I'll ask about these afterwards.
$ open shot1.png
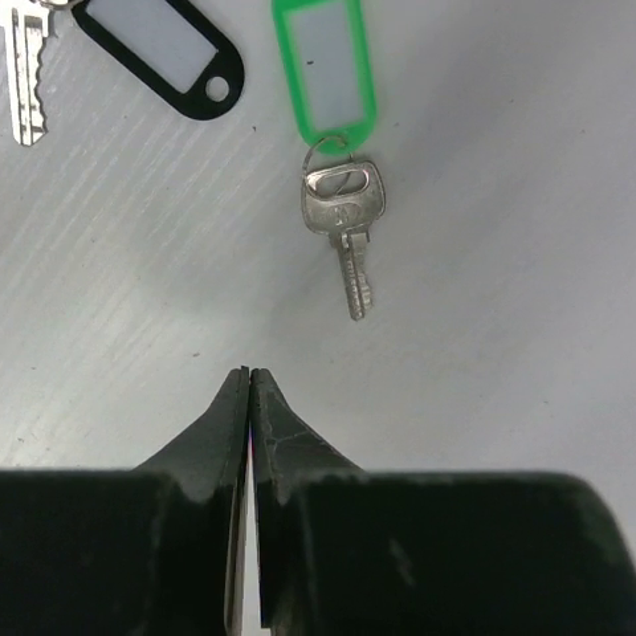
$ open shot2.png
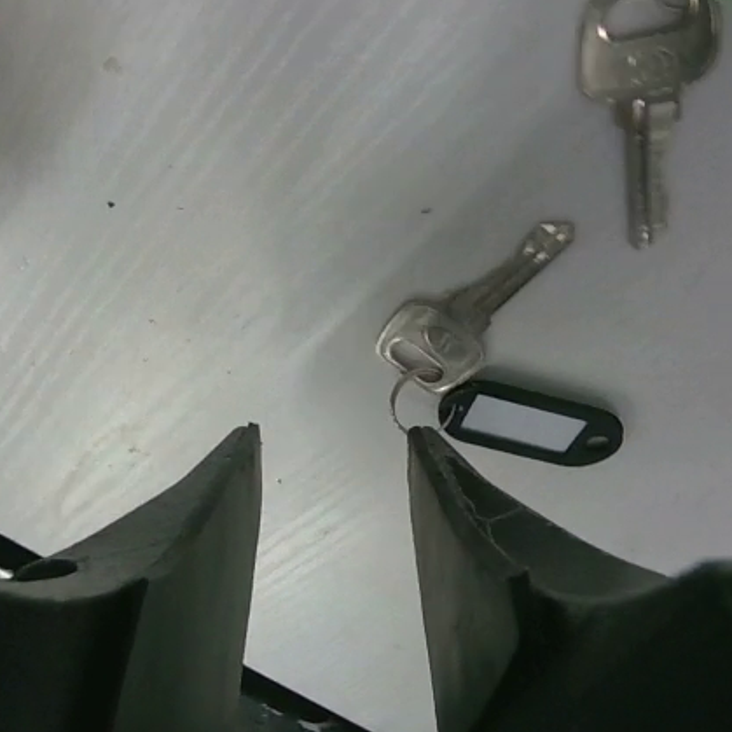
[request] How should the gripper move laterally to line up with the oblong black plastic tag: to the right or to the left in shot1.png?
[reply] left
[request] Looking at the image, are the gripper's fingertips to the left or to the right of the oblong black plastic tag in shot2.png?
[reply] left
